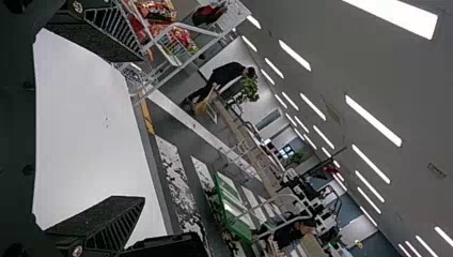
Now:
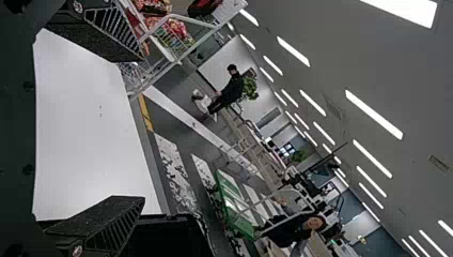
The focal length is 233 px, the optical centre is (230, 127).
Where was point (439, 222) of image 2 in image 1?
[436, 228]
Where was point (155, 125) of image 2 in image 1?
[156, 127]
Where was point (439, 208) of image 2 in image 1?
[437, 214]
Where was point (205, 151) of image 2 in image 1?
[205, 153]
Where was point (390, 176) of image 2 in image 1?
[388, 181]
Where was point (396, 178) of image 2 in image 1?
[395, 184]
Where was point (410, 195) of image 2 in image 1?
[408, 201]
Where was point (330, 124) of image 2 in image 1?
[330, 129]
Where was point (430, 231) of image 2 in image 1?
[425, 237]
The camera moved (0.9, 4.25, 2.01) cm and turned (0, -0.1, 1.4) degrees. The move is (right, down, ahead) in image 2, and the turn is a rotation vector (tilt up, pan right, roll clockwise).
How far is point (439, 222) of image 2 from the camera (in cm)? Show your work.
Same point in image 1: (436, 228)
Lens distortion: small
Without the rotation = (436, 228) rotated by (0, 0.1, -1.4) degrees = (439, 223)
Disparity in y = 223 - 222 = 1 px, too small to triangulate
Depth ~ 490.4 cm
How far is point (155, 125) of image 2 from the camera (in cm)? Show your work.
Same point in image 1: (156, 127)
Lens distortion: small
Without the rotation = (156, 127) rotated by (0, 0.1, -1.4) degrees = (156, 129)
Disparity in y = 129 - 125 = 4 px, too small to triangulate
Depth ~ 288.8 cm
